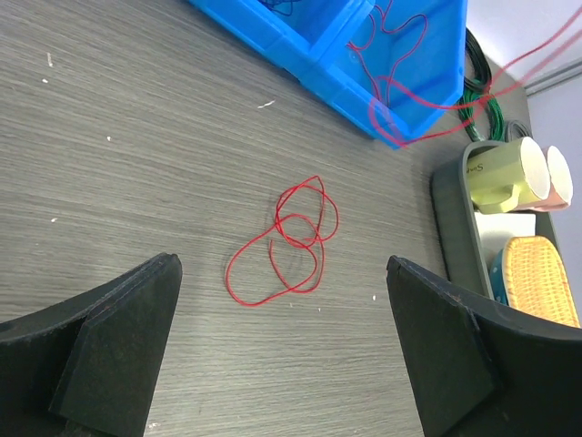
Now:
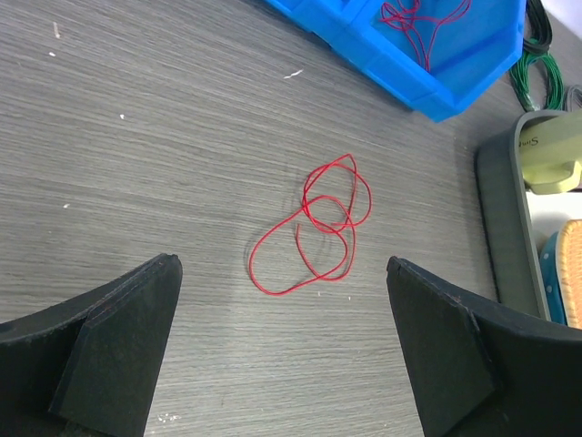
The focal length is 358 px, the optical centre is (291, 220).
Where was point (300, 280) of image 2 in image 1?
[273, 292]
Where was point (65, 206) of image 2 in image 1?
[53, 220]
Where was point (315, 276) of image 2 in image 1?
[287, 288]
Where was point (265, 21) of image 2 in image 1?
[240, 57]
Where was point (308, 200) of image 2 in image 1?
[281, 218]
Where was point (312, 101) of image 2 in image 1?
[283, 129]
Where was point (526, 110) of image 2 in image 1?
[473, 140]
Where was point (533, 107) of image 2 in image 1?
[479, 138]
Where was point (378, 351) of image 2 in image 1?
[347, 360]
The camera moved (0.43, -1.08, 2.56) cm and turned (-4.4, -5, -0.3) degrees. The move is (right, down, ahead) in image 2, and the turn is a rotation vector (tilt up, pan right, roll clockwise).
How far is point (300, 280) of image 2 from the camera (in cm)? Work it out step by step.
In image 1: (273, 292)
Lens distortion: small
Corrected for the turn = (273, 292) rotated by (4.4, 5, 0.3) degrees = (304, 264)
Parallax in y = 264 - 280 = -16 px
Pixels from centre = 264 - 220 = 44 px
Depth = (focal length × move down - pixels from centre × move ahead) / parallax = (358 × (-1.08) - 44 × 2.56) / (-16) = (-386.64 - 112.64) / (-16) = -499.28 / (-16) = 31.2 cm
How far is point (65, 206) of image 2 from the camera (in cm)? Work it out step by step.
In image 1: (53, 220)
Lens distortion: small
Corrected for the turn = (53, 220) rotated by (4.4, 5, 0.3) degrees = (95, 192)
Parallax in x = 95 - 65 = 30 px
Pixels from centre = 95 - 291 = -196 px
Depth = (focal length × move right - pixels from centre × move ahead) / parallax = (358 × 0.43 - (-196) × 2.56) / 30 = (153.94 - (-501.76)) / 30 = 655.7 / 30 = 21.9 cm
